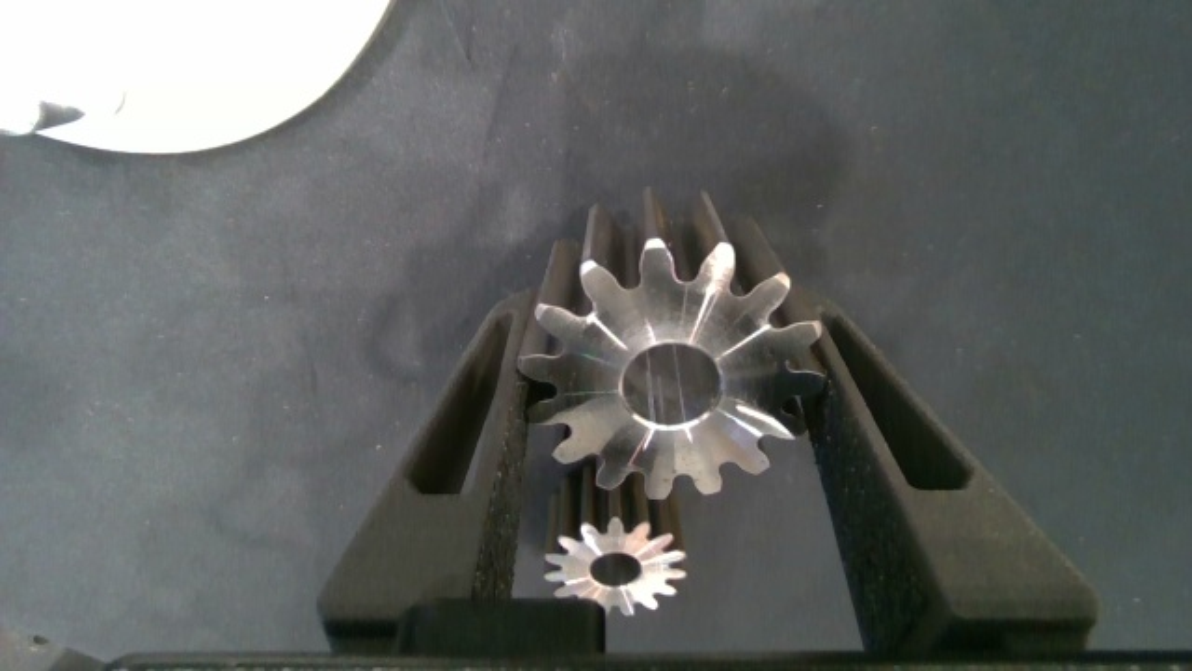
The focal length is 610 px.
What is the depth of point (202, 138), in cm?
13.4
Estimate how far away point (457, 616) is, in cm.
6.0
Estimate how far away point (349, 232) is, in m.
0.152
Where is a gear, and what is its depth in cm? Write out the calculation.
Pixel: (615, 571)
Opposite edges: (546, 556), (685, 575)
Apparent span = sqrt((685 - 546)^2 + (575 - 556)^2) = 140 px
Physical span: about 4.1 cm
Distance from the camera = focal length * physical span / apparent span = 610 * 4.1 / 140 = 17.9 cm
